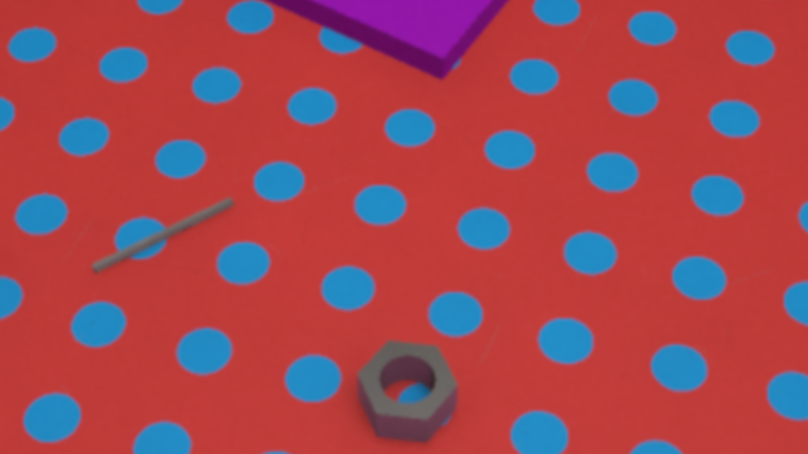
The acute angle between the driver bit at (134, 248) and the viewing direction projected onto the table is 56°.
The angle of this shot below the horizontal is 52°.
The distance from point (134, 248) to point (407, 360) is 125 mm.
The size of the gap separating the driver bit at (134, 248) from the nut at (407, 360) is 99 mm.
